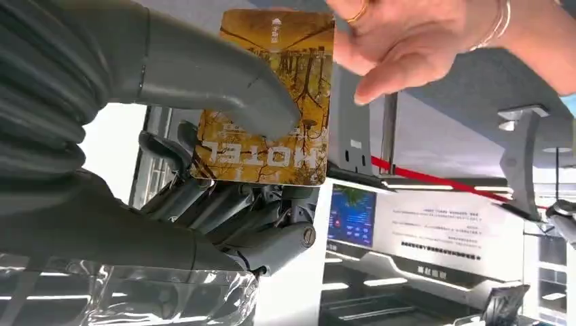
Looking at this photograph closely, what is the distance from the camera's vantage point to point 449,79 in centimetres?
232.4

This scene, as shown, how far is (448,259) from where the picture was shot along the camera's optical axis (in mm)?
6882

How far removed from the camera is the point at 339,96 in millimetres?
1239

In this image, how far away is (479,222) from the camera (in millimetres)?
6558

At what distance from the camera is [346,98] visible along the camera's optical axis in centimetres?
125.8

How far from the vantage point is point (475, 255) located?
6.54m

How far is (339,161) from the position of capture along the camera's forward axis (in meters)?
1.18

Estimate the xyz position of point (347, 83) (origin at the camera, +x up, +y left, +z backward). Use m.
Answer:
(0.357, -0.256, -1.273)

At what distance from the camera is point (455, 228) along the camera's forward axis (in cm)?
685.3

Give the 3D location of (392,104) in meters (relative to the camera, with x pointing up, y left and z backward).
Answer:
(0.373, -0.633, -1.786)

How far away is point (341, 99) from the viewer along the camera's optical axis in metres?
1.24
